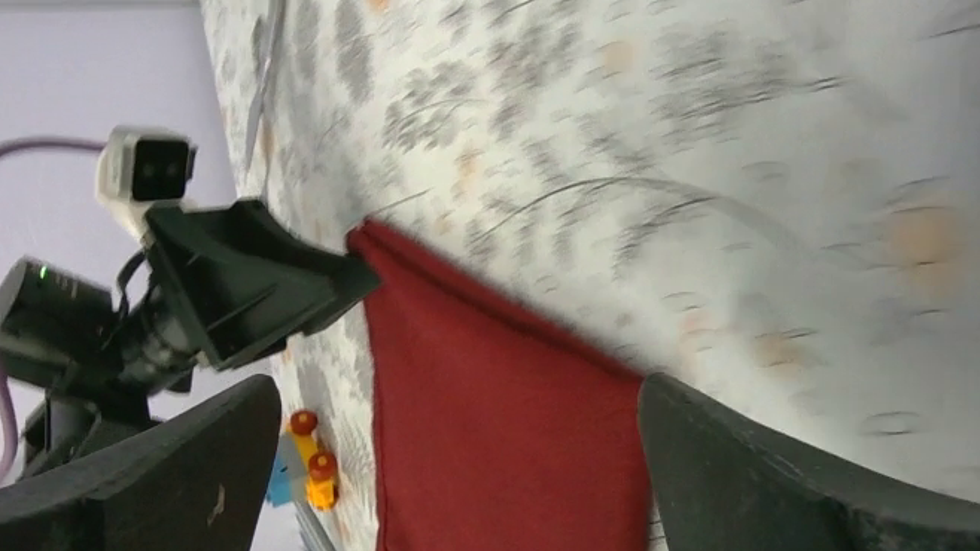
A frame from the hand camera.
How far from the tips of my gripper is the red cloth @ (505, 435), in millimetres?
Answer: Around 130 millimeters to the red cloth @ (505, 435).
